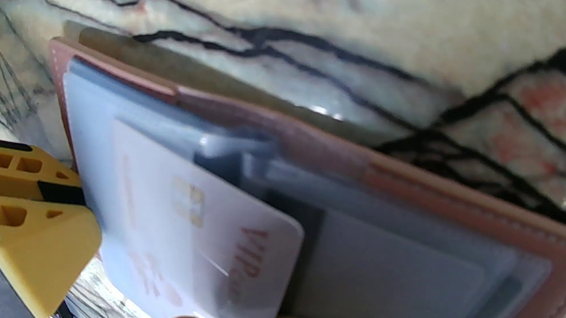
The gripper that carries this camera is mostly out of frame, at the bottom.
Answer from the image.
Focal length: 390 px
Measured at the fingertips, my distance to the card holder at pixel (540, 277) is 2.8 in.
